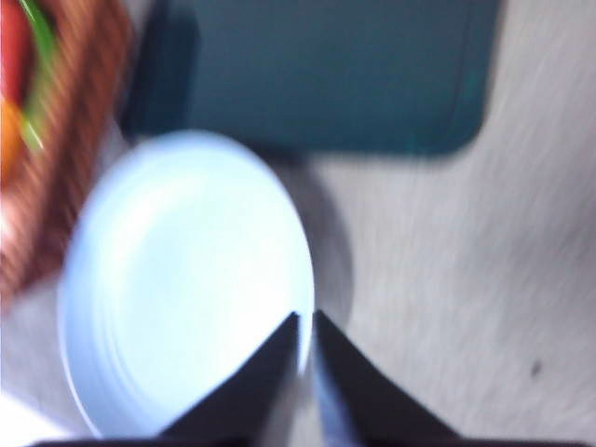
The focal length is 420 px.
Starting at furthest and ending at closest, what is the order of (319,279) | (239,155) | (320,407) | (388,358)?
(239,155)
(319,279)
(388,358)
(320,407)

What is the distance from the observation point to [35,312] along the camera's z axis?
350 mm

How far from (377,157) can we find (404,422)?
175 mm

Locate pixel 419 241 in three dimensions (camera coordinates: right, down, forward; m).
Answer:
(0.057, 0.010, 0.211)

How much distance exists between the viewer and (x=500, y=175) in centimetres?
19.9

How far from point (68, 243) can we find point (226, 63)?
17.9 centimetres

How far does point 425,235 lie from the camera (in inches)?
8.29

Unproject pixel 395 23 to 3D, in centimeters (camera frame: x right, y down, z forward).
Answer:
(4.9, -11.0, 23.4)

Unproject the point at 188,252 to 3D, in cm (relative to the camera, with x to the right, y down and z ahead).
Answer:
(-7.8, 2.0, 27.8)

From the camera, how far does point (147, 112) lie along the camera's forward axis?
1.049 feet

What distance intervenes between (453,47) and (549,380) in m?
0.163

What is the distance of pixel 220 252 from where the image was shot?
266 mm

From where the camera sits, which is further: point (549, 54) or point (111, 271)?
point (111, 271)

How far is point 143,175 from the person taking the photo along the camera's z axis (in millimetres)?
293

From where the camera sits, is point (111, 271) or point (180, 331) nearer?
point (180, 331)

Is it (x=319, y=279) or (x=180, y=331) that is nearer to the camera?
(x=319, y=279)

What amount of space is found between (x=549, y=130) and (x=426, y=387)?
0.431 ft

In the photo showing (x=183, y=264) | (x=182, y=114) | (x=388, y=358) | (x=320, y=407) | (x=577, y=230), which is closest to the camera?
(x=320, y=407)

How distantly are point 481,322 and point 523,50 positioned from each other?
0.131m

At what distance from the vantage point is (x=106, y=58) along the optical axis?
316 mm

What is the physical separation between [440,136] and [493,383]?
117mm

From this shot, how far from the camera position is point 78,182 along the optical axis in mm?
317

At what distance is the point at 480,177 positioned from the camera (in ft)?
0.665
